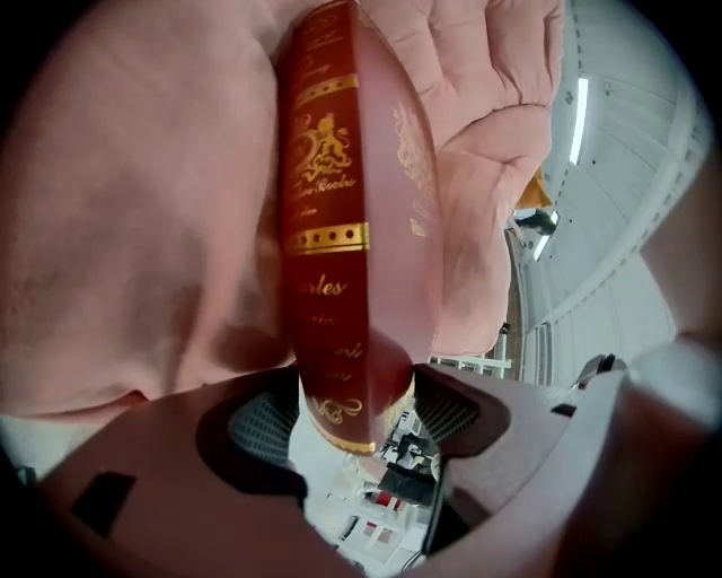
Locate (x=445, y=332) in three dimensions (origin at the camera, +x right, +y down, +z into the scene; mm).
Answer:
(126, 69, 236)

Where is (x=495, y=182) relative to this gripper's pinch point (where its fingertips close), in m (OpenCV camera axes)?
(0.240, -0.245, 0.126)

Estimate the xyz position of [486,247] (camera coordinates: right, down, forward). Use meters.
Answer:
(0.190, -0.058, 0.220)

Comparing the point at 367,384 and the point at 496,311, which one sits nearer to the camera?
the point at 367,384

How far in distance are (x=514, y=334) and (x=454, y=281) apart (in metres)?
4.527

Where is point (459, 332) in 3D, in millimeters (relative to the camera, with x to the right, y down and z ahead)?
(150, 70, 234)

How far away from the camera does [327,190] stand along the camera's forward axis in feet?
0.163

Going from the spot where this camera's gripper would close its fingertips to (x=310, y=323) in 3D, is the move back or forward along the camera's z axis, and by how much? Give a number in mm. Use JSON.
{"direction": "back", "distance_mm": 51}

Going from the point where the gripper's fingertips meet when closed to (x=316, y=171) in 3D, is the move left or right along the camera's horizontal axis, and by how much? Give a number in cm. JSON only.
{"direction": "left", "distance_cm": 2.3}

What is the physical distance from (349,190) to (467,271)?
236 millimetres

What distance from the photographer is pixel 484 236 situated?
0.727ft

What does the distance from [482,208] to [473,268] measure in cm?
10.5

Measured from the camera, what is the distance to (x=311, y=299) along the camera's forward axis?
0.057m

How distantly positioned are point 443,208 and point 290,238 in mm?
268

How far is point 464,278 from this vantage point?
0.224 m

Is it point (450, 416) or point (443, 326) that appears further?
point (443, 326)

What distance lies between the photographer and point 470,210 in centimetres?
23.1

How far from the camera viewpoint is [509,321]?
3.184 meters

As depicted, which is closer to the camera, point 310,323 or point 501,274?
point 310,323

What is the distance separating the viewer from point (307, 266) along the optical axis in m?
0.056

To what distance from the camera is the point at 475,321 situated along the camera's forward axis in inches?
8.95

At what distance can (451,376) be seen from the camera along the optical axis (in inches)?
2.51

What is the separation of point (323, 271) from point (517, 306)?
5.014m

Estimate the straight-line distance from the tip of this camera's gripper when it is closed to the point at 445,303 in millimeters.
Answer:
166

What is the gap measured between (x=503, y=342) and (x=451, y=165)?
13.098ft
